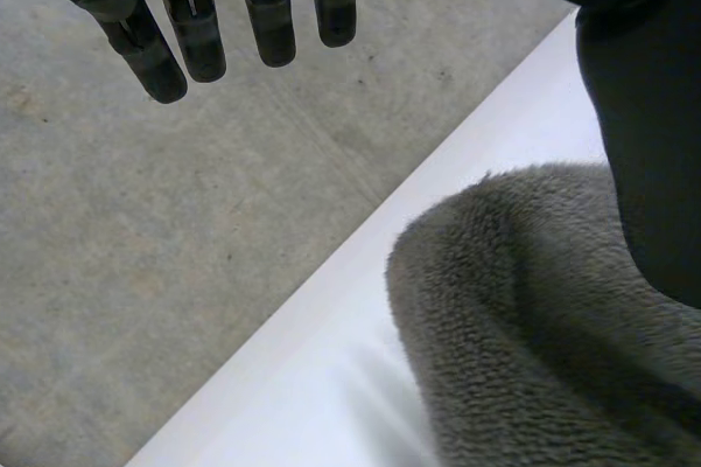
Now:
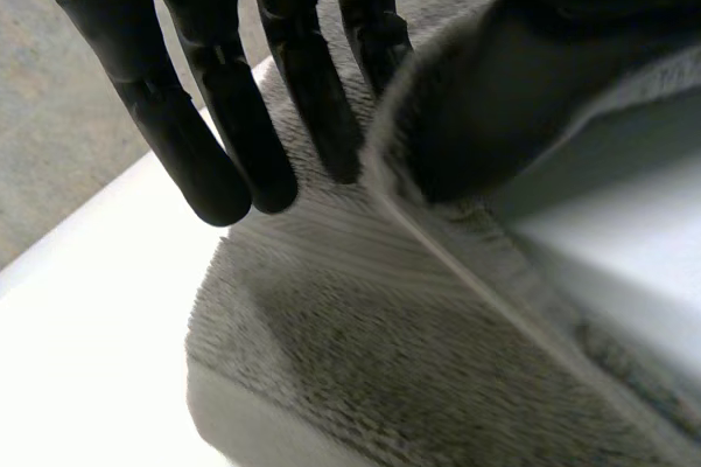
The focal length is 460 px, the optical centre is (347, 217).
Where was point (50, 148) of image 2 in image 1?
[164, 343]
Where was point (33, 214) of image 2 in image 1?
[146, 410]
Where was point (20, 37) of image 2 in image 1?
[141, 246]
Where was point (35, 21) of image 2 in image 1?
[154, 230]
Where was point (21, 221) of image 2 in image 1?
[136, 419]
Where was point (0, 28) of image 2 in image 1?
[125, 241]
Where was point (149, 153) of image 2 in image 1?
[255, 336]
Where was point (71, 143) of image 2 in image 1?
[182, 335]
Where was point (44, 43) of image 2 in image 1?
[161, 248]
